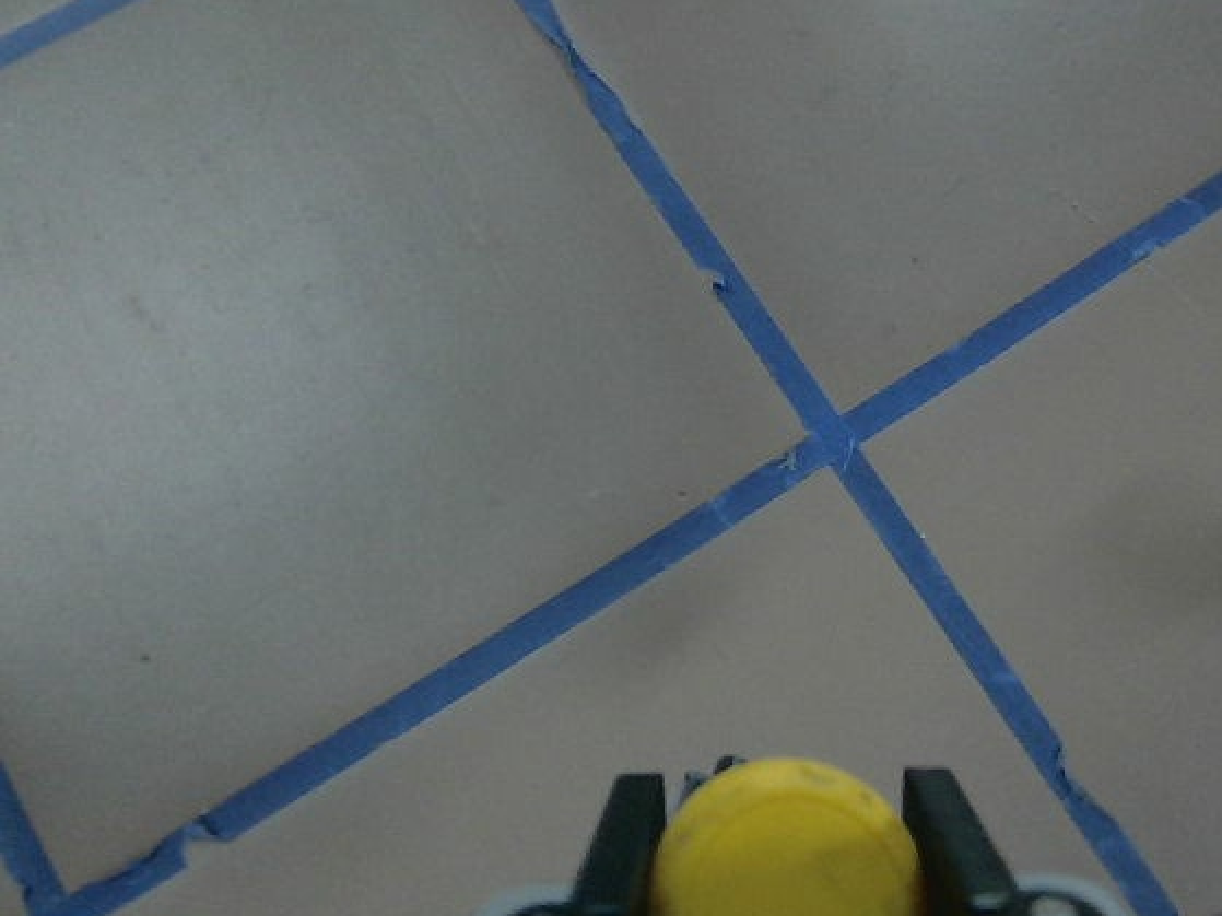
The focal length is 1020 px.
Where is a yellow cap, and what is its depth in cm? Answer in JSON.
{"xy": [783, 882], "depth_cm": 13.4}
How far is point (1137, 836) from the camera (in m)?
0.27
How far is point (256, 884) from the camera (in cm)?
26.3
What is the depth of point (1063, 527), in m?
0.29
